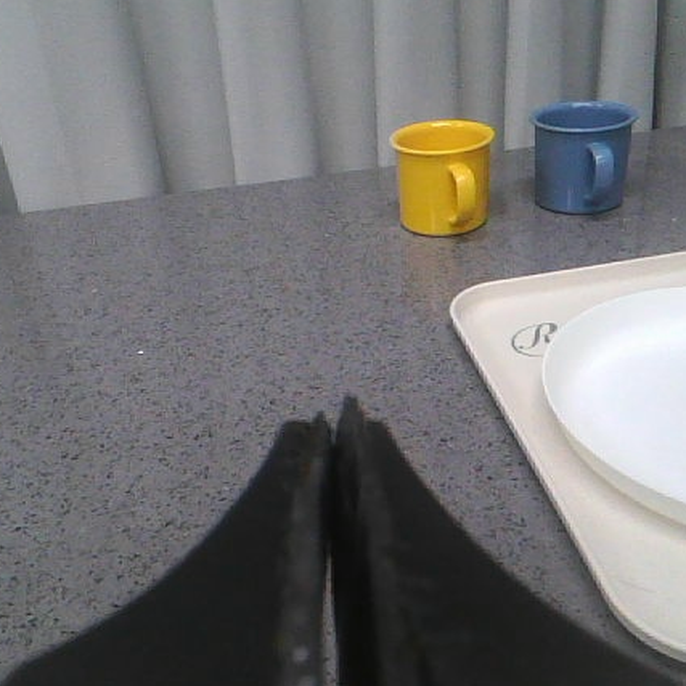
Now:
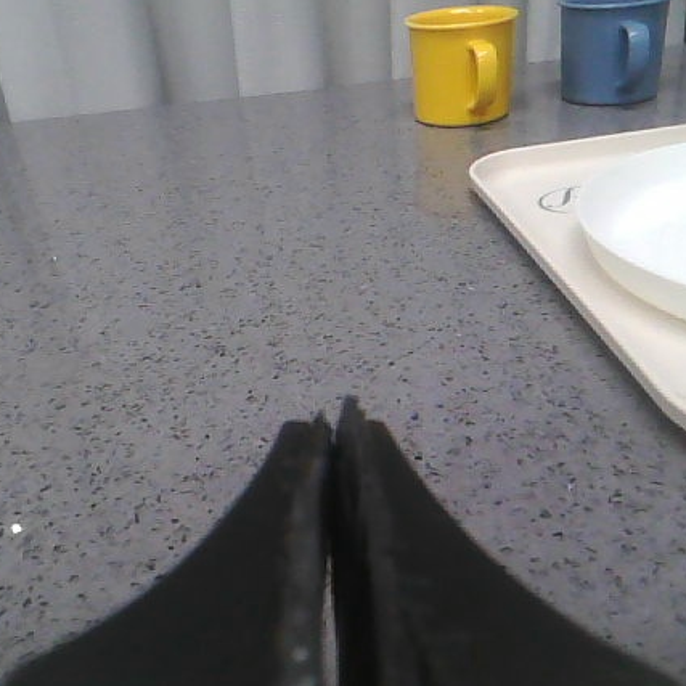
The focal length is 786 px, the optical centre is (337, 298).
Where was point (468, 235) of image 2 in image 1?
[449, 379]
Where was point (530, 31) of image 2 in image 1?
[508, 121]
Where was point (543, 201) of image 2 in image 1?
[516, 341]
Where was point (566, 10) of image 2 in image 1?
[539, 129]
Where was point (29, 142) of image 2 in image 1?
[39, 237]
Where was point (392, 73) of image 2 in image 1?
[379, 160]
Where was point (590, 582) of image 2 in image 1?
out of view
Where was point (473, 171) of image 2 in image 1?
[453, 308]
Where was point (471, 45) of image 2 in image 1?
[451, 169]
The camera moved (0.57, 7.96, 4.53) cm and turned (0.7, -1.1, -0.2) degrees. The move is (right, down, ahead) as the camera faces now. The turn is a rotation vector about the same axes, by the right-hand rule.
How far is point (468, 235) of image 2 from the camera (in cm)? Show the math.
In image 1: (449, 379)
Lens distortion: small
Corrected for the turn = (449, 379) rotated by (-0.7, 1.1, 0.2) degrees = (464, 389)
Shift in y = 389 − 235 = 154 px
Pixels from centre = 389 − 298 = 91 px
Depth = (focal length × move down − pixels from centre × move ahead) / shift = (786 × 7.96 − 91 × 4.53) / 154 = (6256.56 − 412.23) / 154 = 5844.33 / 154 = 38.0 cm
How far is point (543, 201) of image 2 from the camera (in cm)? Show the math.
In image 1: (516, 341)
Lens distortion: small
Corrected for the turn = (516, 341) rotated by (-0.7, 1.1, 0.2) degrees = (532, 352)
Shift in y = 352 − 201 = 151 px
Pixels from centre = 352 − 298 = 54 px
Depth = (focal length × move down − pixels from centre × move ahead) / shift = (786 × 7.96 − 54 × 4.53) / 151 = (6256.56 − 244.62) / 151 = 6011.94 / 151 = 39.8 cm
